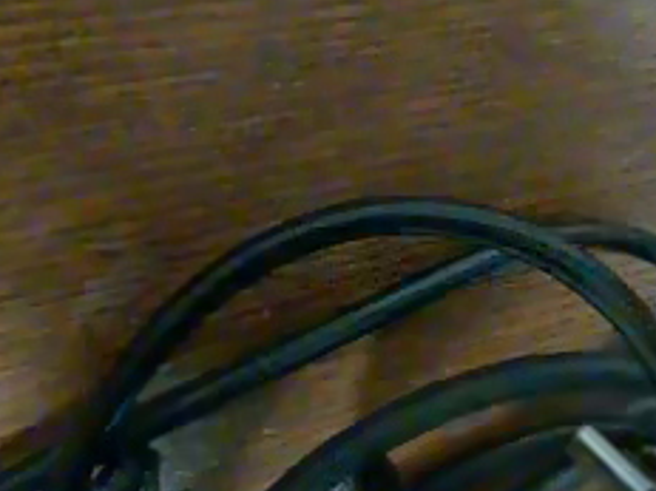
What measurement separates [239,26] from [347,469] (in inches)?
2.05

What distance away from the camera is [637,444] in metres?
0.133

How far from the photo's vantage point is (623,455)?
13.1cm

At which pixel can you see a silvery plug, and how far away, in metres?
(606, 464), 0.130 metres

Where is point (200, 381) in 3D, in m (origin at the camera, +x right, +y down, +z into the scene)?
(-0.013, 0.014, 0.095)

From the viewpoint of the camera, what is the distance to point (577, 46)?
96mm

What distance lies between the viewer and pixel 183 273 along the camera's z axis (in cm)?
8.8

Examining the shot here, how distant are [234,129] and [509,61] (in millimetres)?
30

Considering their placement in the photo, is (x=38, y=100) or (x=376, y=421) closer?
(x=38, y=100)

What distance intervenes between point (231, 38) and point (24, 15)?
0.70 inches

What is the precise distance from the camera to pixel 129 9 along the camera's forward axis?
73 mm

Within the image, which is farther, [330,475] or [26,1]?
[330,475]

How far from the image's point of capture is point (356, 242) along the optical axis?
0.096 meters

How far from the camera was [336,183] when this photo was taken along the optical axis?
91 mm

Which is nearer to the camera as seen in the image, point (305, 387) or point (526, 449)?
point (305, 387)

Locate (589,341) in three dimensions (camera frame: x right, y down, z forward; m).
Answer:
(0.033, 0.012, 0.120)

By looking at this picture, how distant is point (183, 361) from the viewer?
0.304ft

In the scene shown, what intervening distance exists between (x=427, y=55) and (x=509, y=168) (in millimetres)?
18
